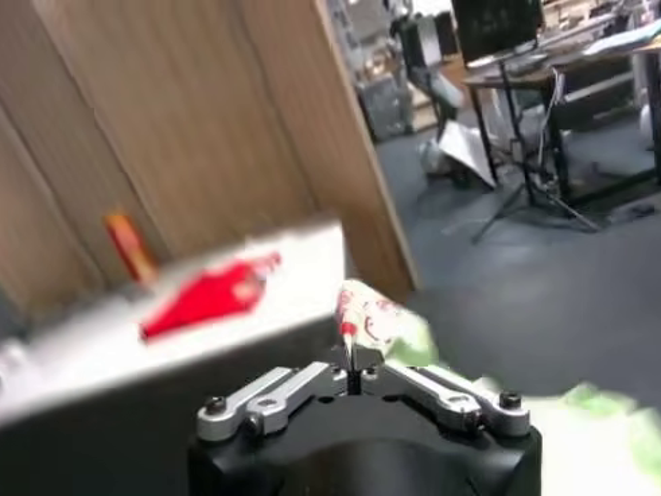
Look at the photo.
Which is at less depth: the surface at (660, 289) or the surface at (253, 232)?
The surface at (660, 289).
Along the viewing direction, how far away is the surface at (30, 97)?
Approximately 140.3 cm.
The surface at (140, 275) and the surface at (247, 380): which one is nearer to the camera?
The surface at (247, 380).
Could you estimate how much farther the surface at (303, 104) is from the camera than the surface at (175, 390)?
Approximately 51.6 cm.
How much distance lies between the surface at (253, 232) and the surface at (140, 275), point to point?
Approximately 37.6 cm.
